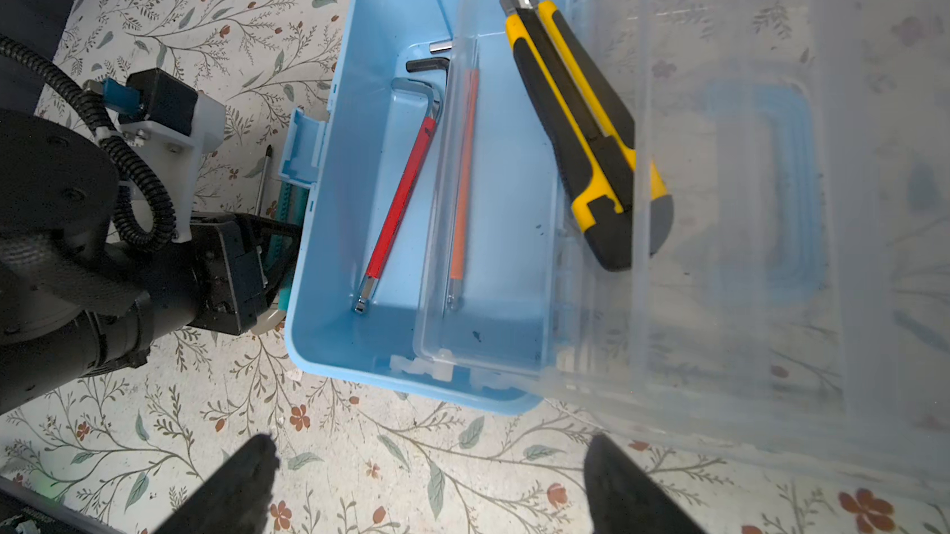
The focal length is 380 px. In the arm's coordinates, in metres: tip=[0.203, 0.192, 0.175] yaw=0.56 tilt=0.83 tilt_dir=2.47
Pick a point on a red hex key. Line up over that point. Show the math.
Red hex key: at (400, 198)
Going straight down, the gripper lands at: (494, 414)
Error right in the picture ≈ -0.077 m
Error up in the picture ≈ 0.138 m
Picture right, in the arm's axes = (cos(yaw), sin(yaw)) = (cos(0.56), sin(0.56)) = (0.847, 0.531)
Picture up, in the arm's axes = (-sin(yaw), cos(yaw)) = (-0.531, 0.847)
Move = error right × picture right + error up × picture up = -0.077 × (0.847, 0.531) + 0.138 × (-0.531, 0.847) = (-0.138, 0.076) m
New position = tip + move = (0.203, 0.192) + (-0.138, 0.076) = (0.065, 0.268) m
Distance to move = √((-0.138)² + 0.076²) = 0.158 m
Lined up before the move (within 0.02 m)? 0.158 ≥ 0.02, so no
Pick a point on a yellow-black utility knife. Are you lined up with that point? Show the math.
Yellow-black utility knife: at (582, 129)
Going straight down, the gripper lands at: (494, 414)
Error right in the picture ≈ 0.052 m
Error up in the picture ≈ 0.120 m
Picture right, in the arm's axes = (cos(yaw), sin(yaw)) = (cos(0.56), sin(0.56)) = (0.847, 0.531)
Picture up, in the arm's axes = (-sin(yaw), cos(yaw)) = (-0.531, 0.847)
Move = error right × picture right + error up × picture up = 0.052 × (0.847, 0.531) + 0.120 × (-0.531, 0.847) = (-0.020, 0.129) m
New position = tip + move = (0.203, 0.192) + (-0.020, 0.129) = (0.183, 0.321) m
Distance to move = √((-0.020)² + 0.129²) = 0.131 m
Lined up (within 0.02 m)? 0.131 ≥ 0.02, so no
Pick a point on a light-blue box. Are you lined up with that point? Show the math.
Light-blue box: at (377, 30)
Going straight down, the gripper lands at: (494, 414)
Error right in the picture ≈ -0.082 m
Error up in the picture ≈ 0.258 m
Picture right, in the arm's axes = (cos(yaw), sin(yaw)) = (cos(0.56), sin(0.56)) = (0.847, 0.531)
Picture up, in the arm's axes = (-sin(yaw), cos(yaw)) = (-0.531, 0.847)
Move = error right × picture right + error up × picture up = -0.082 × (0.847, 0.531) + 0.258 × (-0.531, 0.847) = (-0.206, 0.175) m
New position = tip + move = (0.203, 0.192) + (-0.206, 0.175) = (-0.003, 0.367) m
Distance to move = √((-0.206)² + 0.175²) = 0.270 m
Lined up (within 0.02 m)? 0.270 ≥ 0.02, so no
